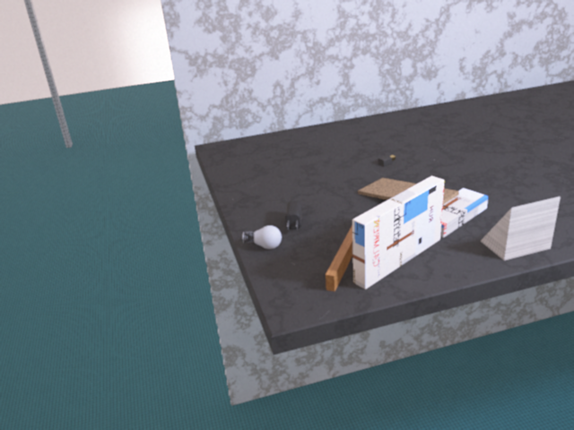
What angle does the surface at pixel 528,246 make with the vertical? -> About 0°
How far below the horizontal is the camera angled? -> About 29°
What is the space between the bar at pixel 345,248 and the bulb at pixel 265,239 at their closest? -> About 3 in
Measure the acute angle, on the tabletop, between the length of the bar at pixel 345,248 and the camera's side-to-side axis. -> About 69°
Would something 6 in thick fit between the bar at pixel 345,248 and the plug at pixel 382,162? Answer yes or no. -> Yes
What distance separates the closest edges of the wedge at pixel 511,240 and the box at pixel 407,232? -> About 2 in
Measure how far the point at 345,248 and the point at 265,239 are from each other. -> About 4 in
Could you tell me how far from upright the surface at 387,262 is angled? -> About 0°
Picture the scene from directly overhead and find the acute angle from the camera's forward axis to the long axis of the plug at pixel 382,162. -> About 57°
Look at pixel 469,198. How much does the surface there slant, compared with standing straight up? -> About 90°
